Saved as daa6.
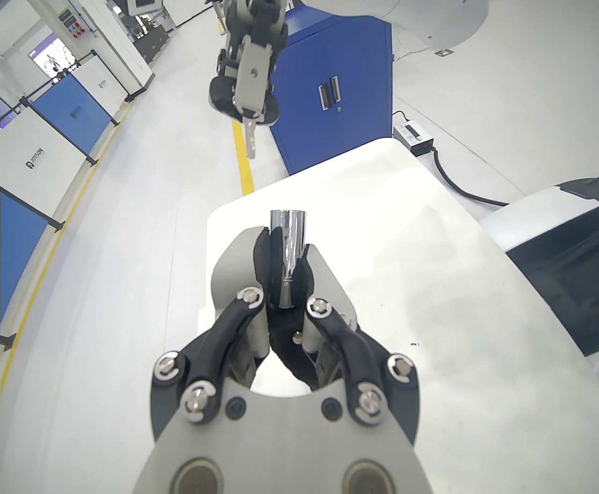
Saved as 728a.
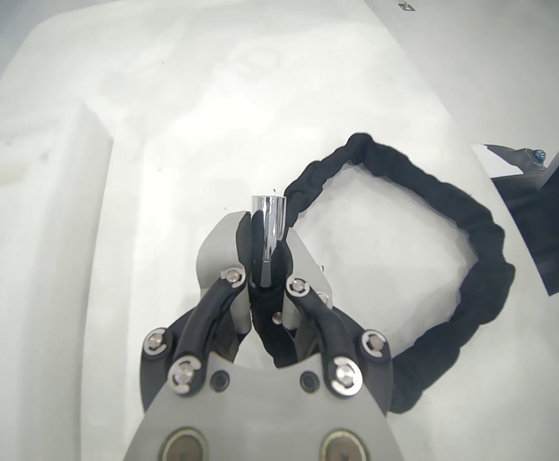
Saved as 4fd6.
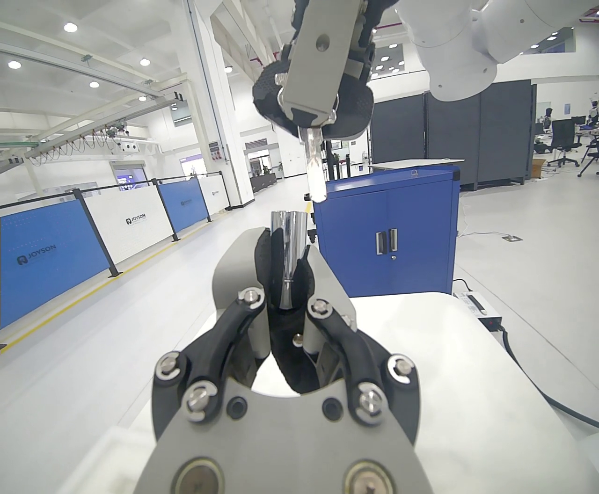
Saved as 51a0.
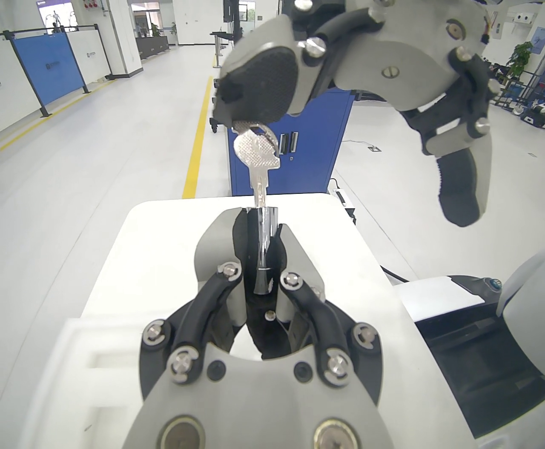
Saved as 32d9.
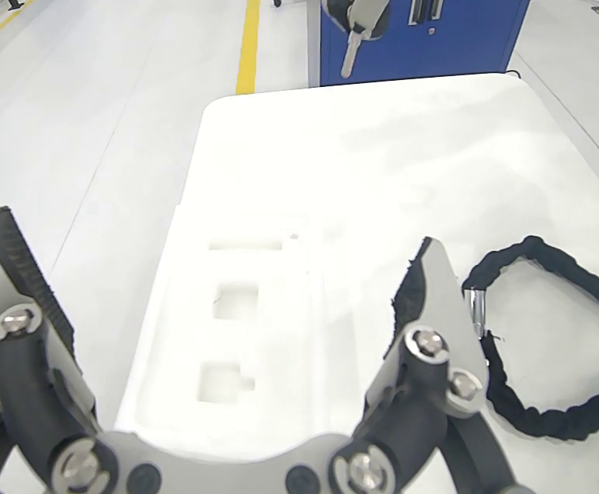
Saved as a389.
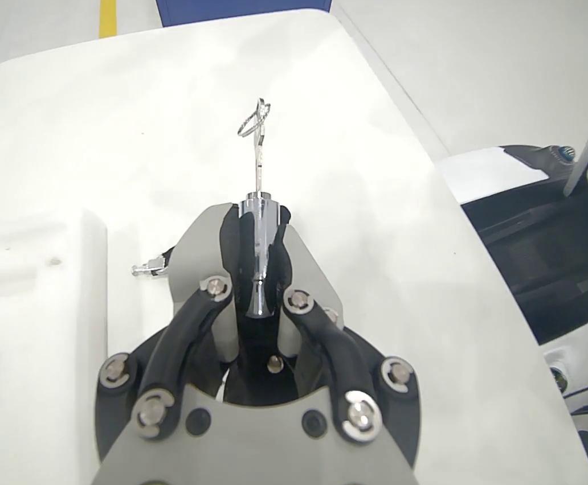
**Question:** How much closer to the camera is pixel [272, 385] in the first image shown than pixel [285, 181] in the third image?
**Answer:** 279.3 inches

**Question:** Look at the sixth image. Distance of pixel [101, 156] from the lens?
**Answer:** Roughly 11.8 inches

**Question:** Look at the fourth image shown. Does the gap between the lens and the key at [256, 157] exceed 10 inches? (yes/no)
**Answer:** No

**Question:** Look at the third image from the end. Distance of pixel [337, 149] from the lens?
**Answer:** Roughly 45.1 inches

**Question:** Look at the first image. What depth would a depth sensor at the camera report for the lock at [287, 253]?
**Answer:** Roughly 4.4 inches

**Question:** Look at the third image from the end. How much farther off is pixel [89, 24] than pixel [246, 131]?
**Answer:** Roughly 146.1 inches

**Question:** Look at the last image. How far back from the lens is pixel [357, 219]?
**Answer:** Roughly 12.0 inches

